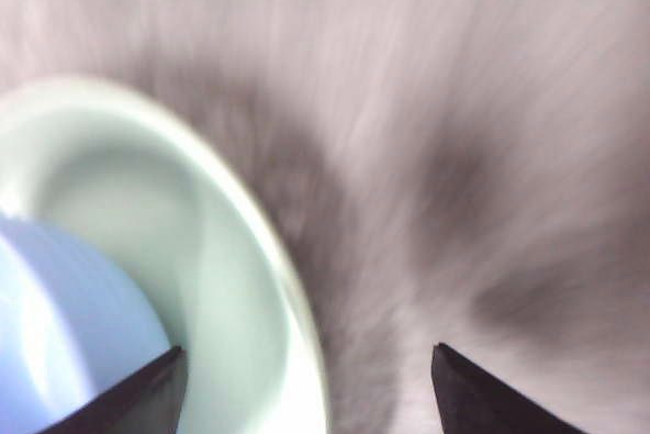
Relative to the jaws, the side-to-side position of the plate near [77, 155] is 0.084 m left.
In the eye-in-hand camera, the up/down gap between the gripper's aim and the plate near [77, 155] is 0.037 m up.
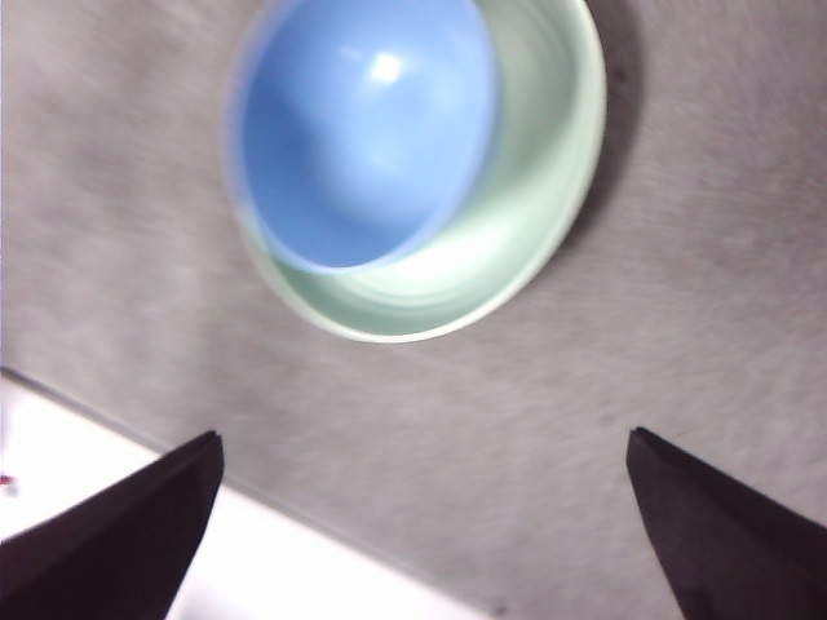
Relative to the jaws, the side-to-side position of the blue bowl near [363, 113] is 0.033 m left.
In the eye-in-hand camera, the up/down gap between the gripper's aim and the blue bowl near [363, 113] is 0.057 m up.
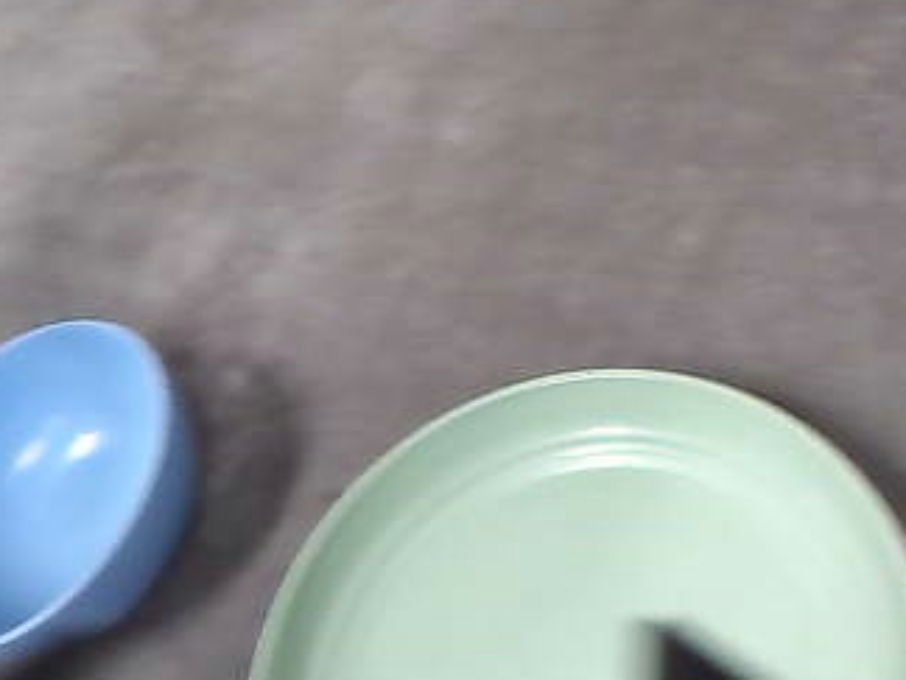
Relative to the jaws, the side-to-side position of the blue bowl near [26, 516] is 0.137 m left.
